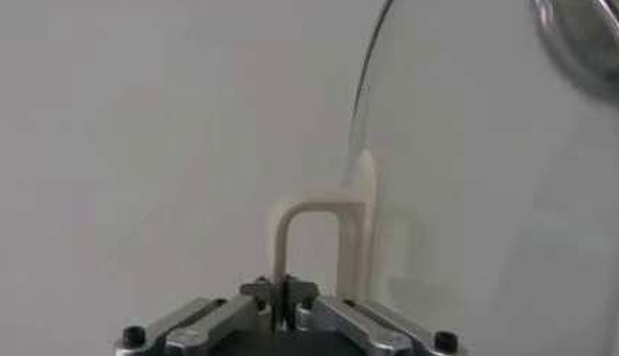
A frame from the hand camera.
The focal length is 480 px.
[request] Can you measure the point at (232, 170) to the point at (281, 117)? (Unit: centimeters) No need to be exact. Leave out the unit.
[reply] 9
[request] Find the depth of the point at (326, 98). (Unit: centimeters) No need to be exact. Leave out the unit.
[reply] 53
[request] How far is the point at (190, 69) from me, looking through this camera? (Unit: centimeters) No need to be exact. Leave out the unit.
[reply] 52
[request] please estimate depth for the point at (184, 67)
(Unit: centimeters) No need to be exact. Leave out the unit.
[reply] 52
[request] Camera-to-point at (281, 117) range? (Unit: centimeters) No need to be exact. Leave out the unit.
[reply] 54
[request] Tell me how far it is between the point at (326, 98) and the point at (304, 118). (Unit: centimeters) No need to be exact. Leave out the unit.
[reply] 3
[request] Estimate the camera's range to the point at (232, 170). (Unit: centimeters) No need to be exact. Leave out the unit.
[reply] 55
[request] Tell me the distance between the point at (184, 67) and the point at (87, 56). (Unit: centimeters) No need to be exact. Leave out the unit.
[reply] 12
